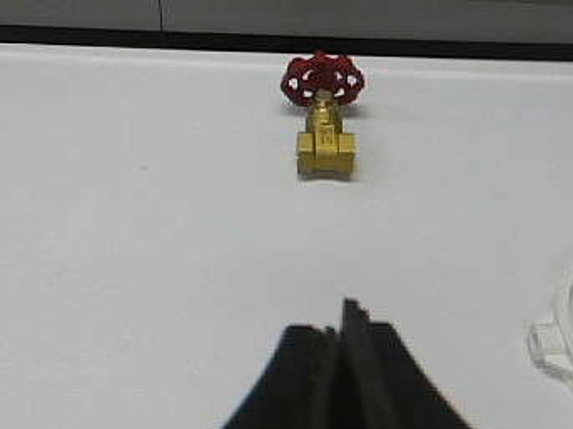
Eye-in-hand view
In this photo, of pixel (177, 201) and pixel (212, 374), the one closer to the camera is pixel (212, 374).
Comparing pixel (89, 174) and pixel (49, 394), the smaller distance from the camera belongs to pixel (49, 394).
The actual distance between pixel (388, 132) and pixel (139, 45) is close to 18.7 centimetres.
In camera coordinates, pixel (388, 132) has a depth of 52.3 centimetres.
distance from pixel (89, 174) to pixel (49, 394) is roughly 14.4 centimetres
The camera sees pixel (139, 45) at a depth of 57.5 centimetres.
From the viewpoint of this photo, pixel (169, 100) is 53.3 centimetres away.
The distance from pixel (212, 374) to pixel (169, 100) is 20.6 centimetres.
